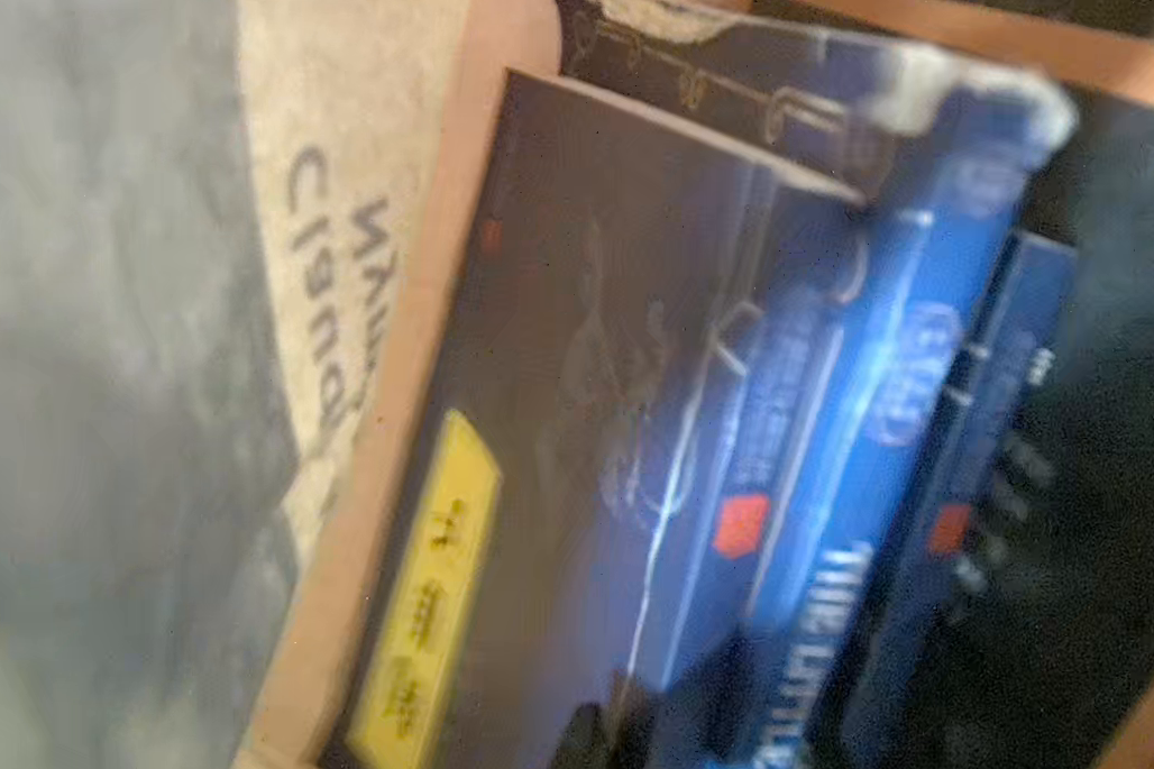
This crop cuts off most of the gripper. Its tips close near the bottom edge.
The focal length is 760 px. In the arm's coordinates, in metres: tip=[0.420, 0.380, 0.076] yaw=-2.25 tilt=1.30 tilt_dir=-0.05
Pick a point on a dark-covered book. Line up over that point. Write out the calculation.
Dark-covered book: at (612, 364)
Going straight down, the gripper lands at: (700, 755)
Error right in the image ≈ 0.001 m
Error up in the image ≈ 0.047 m
Image right, in the arm's axes = (cos(yaw), sin(yaw)) = (cos(-2.25), sin(-2.25)) = (-0.628, -0.778)
Image up, in the arm's axes = (-sin(yaw), cos(yaw)) = (0.778, -0.628)
Move = error right × image right + error up × image up = 0.001 × (-0.628, -0.778) + 0.047 × (0.778, -0.628) = (0.036, -0.030) m
New position = tip + move = (0.420, 0.380) + (0.036, -0.030) = (0.456, 0.350) m
Distance to move = √(0.036² + (-0.030)²) = 0.047 m
Lined up already (within 0.02 m)? 0.047 ≥ 0.02, so no
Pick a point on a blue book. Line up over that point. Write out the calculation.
Blue book: at (848, 364)
Going straight down, the gripper lands at: (700, 755)
Error right in the image ≈ 0.030 m
Error up in the image ≈ 0.039 m
Image right, in the arm's axes = (cos(yaw), sin(yaw)) = (cos(-2.25), sin(-2.25)) = (-0.628, -0.778)
Image up, in the arm's axes = (-sin(yaw), cos(yaw)) = (0.778, -0.628)
Move = error right × image right + error up × image up = 0.030 × (-0.628, -0.778) + 0.039 × (0.778, -0.628) = (0.012, -0.048) m
New position = tip + move = (0.420, 0.380) + (0.012, -0.048) = (0.432, 0.332) m
Distance to move = √(0.012² + (-0.048)²) = 0.049 m
Lined up already (within 0.02 m)? 0.049 ≥ 0.02, so no
